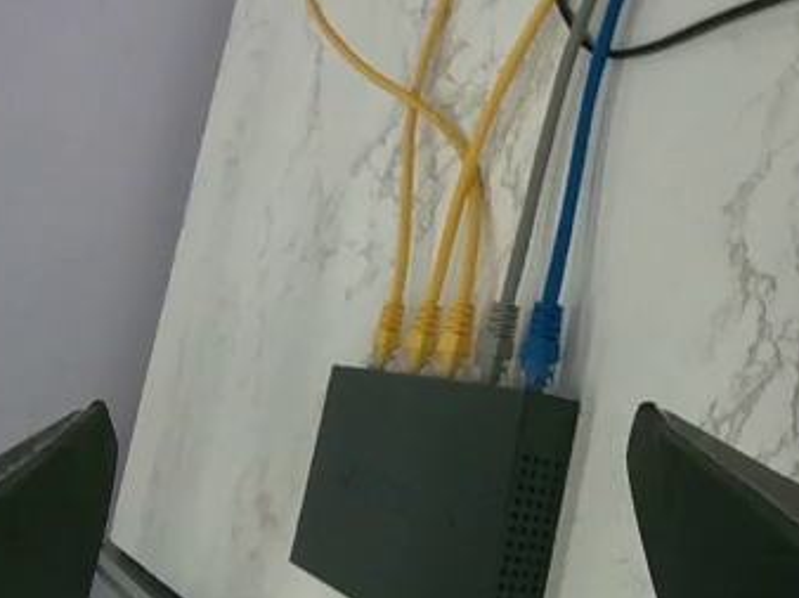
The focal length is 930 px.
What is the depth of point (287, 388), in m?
0.567
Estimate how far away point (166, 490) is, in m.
0.721
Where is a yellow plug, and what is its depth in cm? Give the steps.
Position in the image: (459, 336)
Edge pixels: (448, 377), (467, 303)
Span in the image = sqrt((467 - 448)**2 + (377 - 303)**2) = 76 px
Real span ~ 3.2 cm
Depth = focal length * real span / span in the image = 930 * 3.2 / 76 = 39.2 cm
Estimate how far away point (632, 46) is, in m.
0.360
